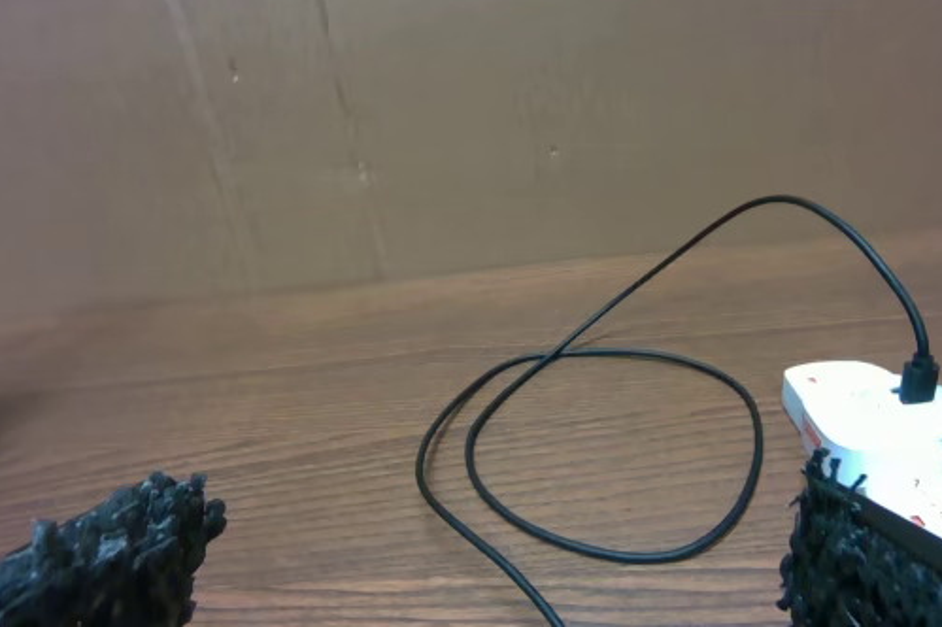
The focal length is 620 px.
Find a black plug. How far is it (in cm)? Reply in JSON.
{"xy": [918, 382], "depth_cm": 28.1}
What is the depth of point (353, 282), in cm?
65.3
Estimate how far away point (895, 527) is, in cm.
7.4
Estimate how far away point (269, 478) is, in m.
0.388
